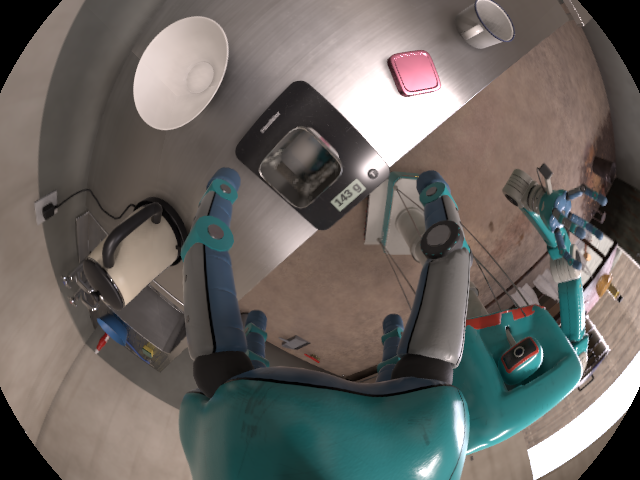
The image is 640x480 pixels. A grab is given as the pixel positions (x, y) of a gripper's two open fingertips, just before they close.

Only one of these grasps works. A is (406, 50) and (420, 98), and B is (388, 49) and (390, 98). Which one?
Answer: A

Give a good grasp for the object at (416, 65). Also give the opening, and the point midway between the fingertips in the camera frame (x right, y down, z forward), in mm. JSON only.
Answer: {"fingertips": [[399, 51], [425, 97]], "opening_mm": 90, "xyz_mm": [152, -270, 248]}

